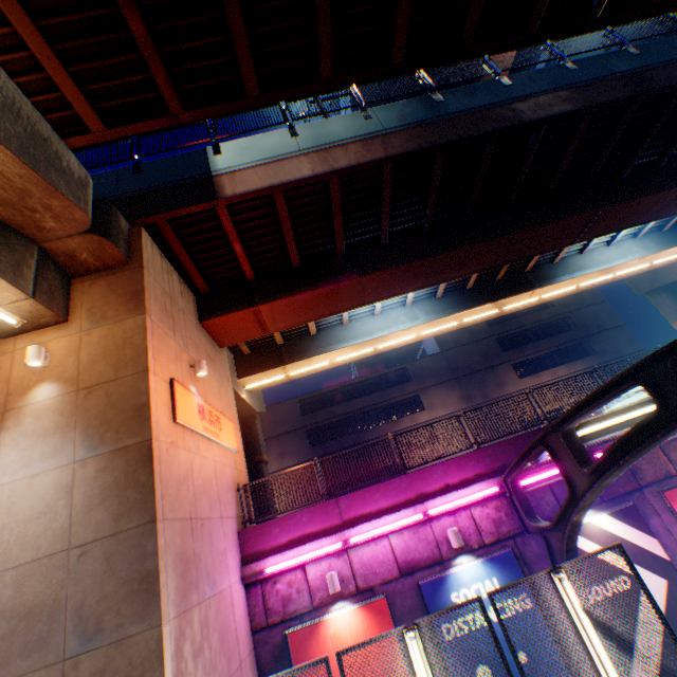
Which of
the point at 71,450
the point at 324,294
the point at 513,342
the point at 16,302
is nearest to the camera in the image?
the point at 71,450

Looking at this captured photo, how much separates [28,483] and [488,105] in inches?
621

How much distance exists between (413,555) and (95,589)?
7.17 metres

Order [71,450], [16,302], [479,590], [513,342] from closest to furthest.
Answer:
1. [71,450]
2. [16,302]
3. [479,590]
4. [513,342]

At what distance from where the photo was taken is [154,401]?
716 cm

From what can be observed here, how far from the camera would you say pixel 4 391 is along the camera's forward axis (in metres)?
7.29

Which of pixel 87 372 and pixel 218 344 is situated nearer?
pixel 87 372

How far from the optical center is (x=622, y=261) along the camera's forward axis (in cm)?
1878

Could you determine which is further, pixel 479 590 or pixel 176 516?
pixel 479 590

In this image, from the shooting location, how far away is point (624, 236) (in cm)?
1953

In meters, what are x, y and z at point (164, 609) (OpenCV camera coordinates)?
(-2.81, 4.38, 5.46)

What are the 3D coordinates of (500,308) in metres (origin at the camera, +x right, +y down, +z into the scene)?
(9.13, -1.69, 19.03)

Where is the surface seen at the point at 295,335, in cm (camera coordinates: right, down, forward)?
(-224, -14, 1772)

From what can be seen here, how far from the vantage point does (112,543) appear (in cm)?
588

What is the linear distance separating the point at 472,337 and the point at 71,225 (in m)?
33.7

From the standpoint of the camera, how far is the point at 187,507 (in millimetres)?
7207

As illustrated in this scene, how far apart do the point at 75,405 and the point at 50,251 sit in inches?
151

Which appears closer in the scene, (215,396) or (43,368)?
(43,368)

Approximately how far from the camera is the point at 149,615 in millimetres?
5387

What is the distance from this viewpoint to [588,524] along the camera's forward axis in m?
9.14

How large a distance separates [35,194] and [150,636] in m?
8.08

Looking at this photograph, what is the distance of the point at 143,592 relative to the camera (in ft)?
18.1

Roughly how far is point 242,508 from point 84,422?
17.4 feet
